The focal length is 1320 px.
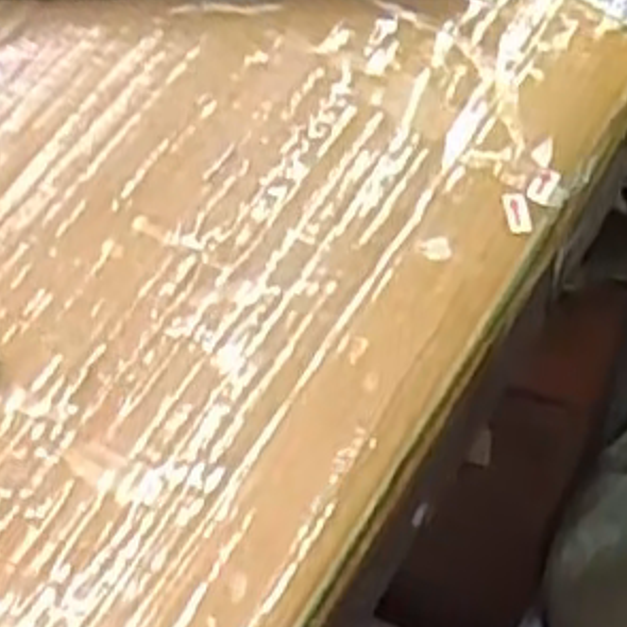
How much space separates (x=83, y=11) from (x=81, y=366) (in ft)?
0.346

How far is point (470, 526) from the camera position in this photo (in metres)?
0.954

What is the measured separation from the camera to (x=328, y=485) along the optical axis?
25.8cm

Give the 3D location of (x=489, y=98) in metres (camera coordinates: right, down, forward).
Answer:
(0.042, -0.051, 0.314)

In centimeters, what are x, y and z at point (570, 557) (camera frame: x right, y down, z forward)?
(16.4, 15.6, 84.4)

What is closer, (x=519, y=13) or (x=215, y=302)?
(x=215, y=302)

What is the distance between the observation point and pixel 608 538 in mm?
843

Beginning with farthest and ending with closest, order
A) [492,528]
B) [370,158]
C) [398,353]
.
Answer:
[492,528]
[370,158]
[398,353]

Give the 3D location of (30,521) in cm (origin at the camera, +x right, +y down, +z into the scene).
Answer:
(-5.5, 4.0, 25.5)

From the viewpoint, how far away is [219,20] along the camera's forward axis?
0.331m

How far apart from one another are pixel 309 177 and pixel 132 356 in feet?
0.195

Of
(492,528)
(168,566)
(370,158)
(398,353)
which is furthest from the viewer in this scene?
(492,528)

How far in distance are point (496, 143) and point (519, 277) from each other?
0.118 feet

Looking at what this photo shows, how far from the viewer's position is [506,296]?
0.285m

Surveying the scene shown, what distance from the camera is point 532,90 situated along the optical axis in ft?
1.028

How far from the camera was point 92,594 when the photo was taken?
0.246 m

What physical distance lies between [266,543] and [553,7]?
0.157 meters

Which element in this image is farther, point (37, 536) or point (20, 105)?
point (20, 105)

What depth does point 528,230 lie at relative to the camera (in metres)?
0.293

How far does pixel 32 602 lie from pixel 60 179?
10.3 centimetres

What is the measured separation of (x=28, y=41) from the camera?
32.8 cm

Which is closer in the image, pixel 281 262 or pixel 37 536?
pixel 37 536

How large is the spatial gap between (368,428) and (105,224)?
0.255 ft
